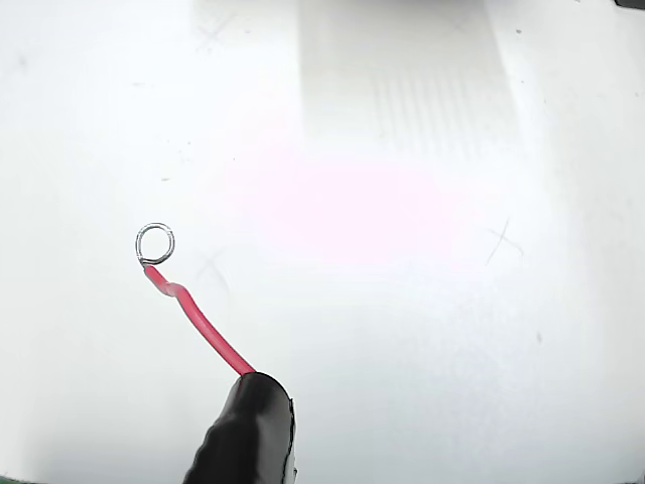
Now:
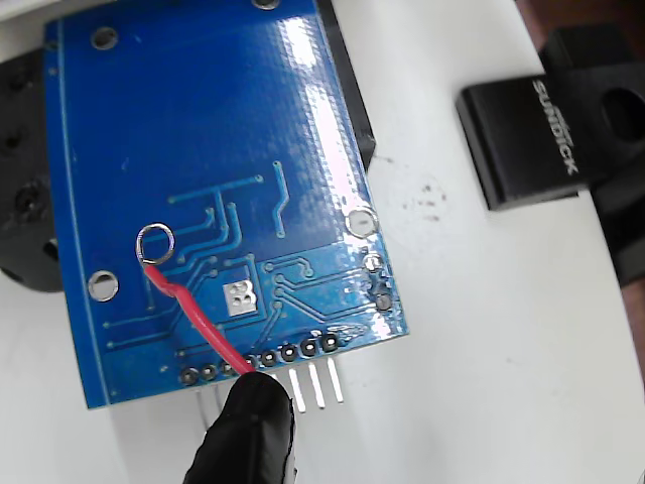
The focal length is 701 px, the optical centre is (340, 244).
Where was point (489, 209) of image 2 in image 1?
[617, 5]
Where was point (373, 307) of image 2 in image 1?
out of view
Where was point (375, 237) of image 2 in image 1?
out of view
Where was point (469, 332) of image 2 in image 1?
[606, 71]
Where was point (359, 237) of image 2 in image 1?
out of view
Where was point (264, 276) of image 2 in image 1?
out of view
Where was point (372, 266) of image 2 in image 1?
out of view
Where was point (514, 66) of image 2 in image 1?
out of view
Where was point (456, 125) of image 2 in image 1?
out of view
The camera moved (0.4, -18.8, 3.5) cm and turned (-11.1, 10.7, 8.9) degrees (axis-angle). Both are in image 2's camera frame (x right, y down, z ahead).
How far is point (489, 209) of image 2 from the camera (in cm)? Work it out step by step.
Match in image 1: (617, 5)
Lens distortion: too large to triangulate
Depth by eye: about 27.0 cm
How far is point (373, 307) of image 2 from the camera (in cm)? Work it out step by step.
Match in image 1: out of view, so can't triangulate
Depth by eye: about 17.8 cm
